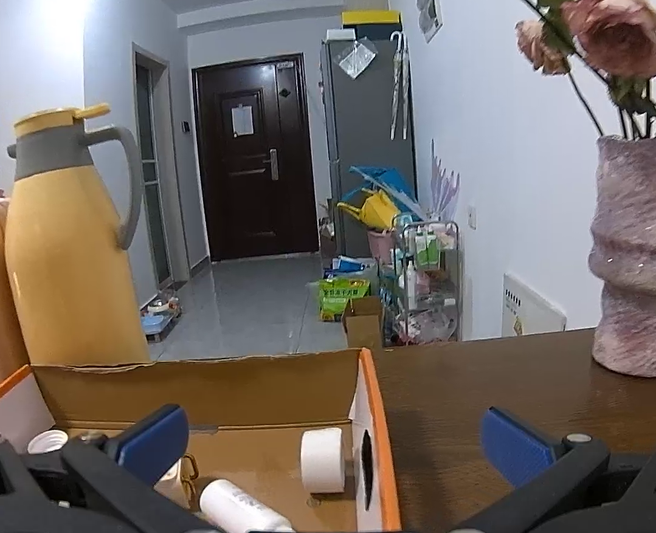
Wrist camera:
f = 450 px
Please tell me the depth of the box at column 202, row 381 as seen from the camera. Tell me briefly.
About 14.4 in.

How far is pixel column 35, row 268 from the white roll at column 321, row 460? Tell me briefly.
It's about 12.9 in.

What is the depth value of the white tube at column 244, row 510? Tell me briefly.
Roughly 9.3 in from the viewpoint.

I wonder if the white roll at column 321, row 460 is further away from the camera than pixel column 35, row 268. (yes/no)
no

